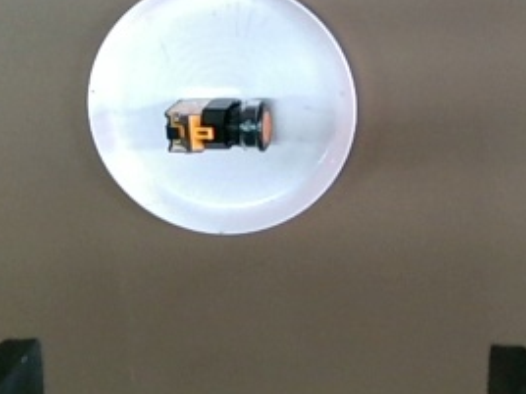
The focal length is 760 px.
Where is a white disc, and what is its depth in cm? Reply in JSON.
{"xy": [220, 36], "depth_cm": 52.8}
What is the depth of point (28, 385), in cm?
14.4
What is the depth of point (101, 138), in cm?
53.1
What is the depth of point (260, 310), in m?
0.58
